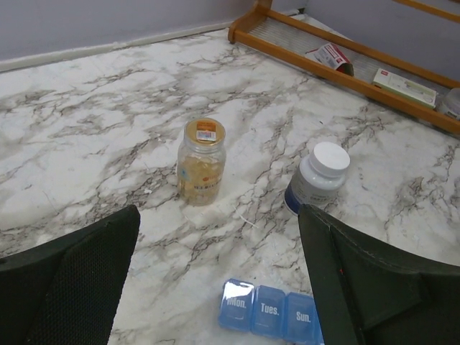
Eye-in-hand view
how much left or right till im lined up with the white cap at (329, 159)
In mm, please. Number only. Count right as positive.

104

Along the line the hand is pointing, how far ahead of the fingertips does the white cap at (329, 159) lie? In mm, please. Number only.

110

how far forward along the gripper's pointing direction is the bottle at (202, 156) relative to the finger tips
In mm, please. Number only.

104

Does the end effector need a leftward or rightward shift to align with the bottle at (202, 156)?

left

